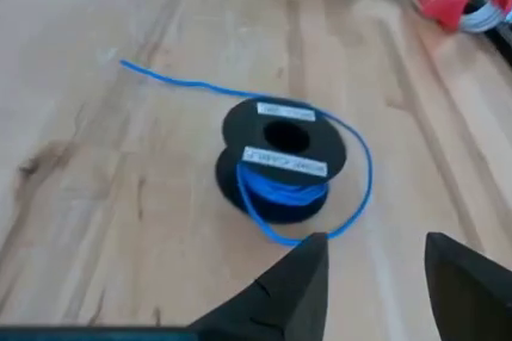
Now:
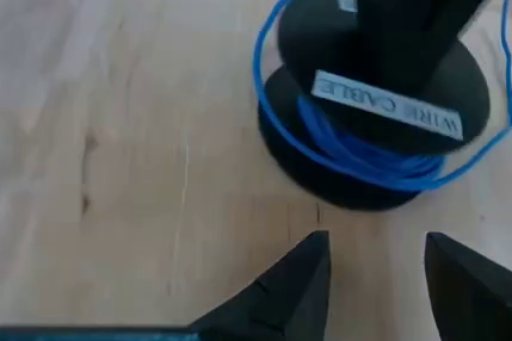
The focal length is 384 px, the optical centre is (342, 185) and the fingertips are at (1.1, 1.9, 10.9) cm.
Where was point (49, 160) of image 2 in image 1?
[121, 191]
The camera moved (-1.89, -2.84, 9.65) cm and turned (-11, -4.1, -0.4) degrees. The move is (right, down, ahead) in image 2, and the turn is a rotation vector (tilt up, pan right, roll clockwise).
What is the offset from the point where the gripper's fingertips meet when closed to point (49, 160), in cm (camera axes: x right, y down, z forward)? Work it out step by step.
In image 1: (121, 191)
Lens distortion: small
Corrected for the turn = (121, 191) rotated by (11, 4.1, 0.4) degrees = (153, 116)
Shift in x = 153 - 49 = 104 px
Pixels from centre = 153 - 342 = -189 px
Depth = (focal length * move right - pixels from centre * move ahead) / shift = (384 * (-1.89) - (-189) * 9.65) / 104 = (-725.76 - (-1823.85)) / 104 = 1098.09 / 104 = 10.6 cm
Right of the camera = (x - centre x) * depth / focal length = (49 - 342) * 10.6 / 384 = -8.1 cm
Down from the camera = (y - centre y) * depth / focal length = (160 - 185) * 10.6 / 384 = -0.7 cm
Offset = (right, down, depth) - fingertips = (-8.1, -0.7, 10.6) - (1.1, 1.9, 10.9) = (-9.2, -2.6, -0.3) cm
Would the fingertips close on that exact spot? no
